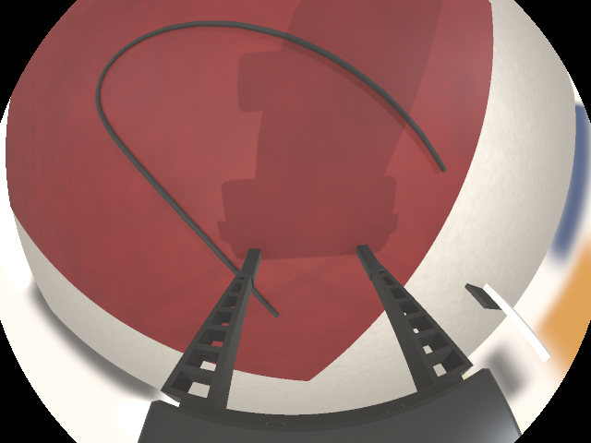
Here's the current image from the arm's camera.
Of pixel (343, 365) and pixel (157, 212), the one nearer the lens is pixel (157, 212).
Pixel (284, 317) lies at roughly 18.7 centimetres from the camera.
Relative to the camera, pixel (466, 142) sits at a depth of 12.1 centimetres.
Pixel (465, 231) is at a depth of 87.0 centimetres.
